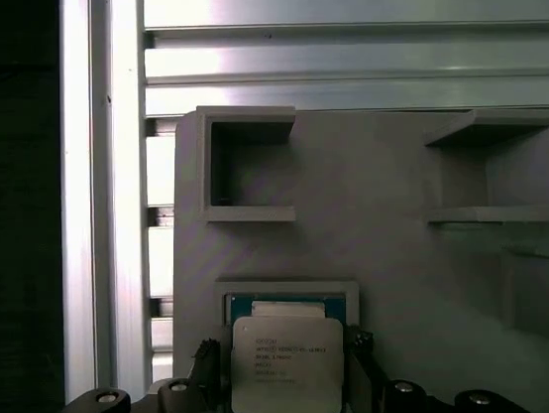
What's the depth of point (290, 55) in this frame, in inches? Return JSON. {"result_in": 7.0}
What's the depth of the grey fixture block near (379, 255) in this frame, in inches? Return JSON. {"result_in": 6.7}
Say the depth of the cpu near (286, 355). In inches, please. Return JSON. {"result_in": 5.8}
